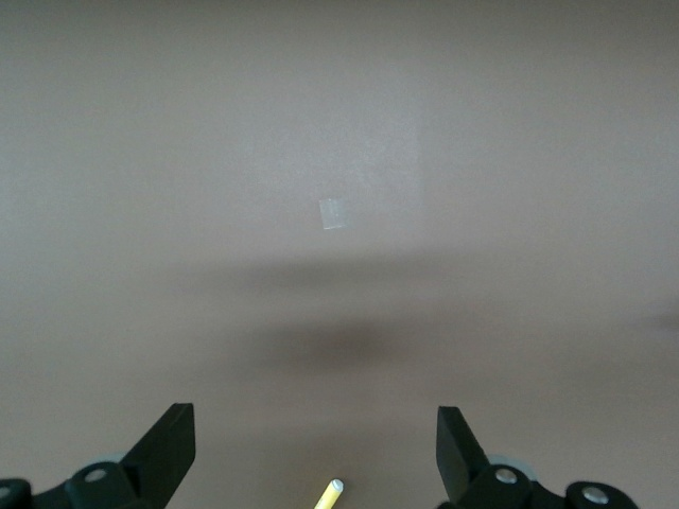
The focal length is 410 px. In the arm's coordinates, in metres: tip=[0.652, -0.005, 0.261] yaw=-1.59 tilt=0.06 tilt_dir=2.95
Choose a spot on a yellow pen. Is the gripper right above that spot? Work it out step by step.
Yellow pen: at (333, 490)
Where the gripper would land: (335, 281)
Offset right in the picture ≈ -0.008 m
Offset up in the picture ≈ -0.230 m
Picture right, in the arm's axes = (cos(yaw), sin(yaw)) = (cos(-1.59), sin(-1.59)) = (-0.019, -1.000)
Picture up, in the arm's axes = (-sin(yaw), cos(yaw)) = (1.000, -0.019)
Move = offset right * picture right + offset up * picture up = -0.008 * (-0.019, -1.000) + (-0.230) * (1.000, -0.019) = (-0.230, 0.012) m
Target = tip + move = (0.652, -0.005) + (-0.230, 0.012) = (0.422, 0.007) m
Length of the move = sqrt((-0.230)^2 + 0.012^2) = 0.230 m
Lined up (within 0.02 m)? 0.230 >= 0.02, so no
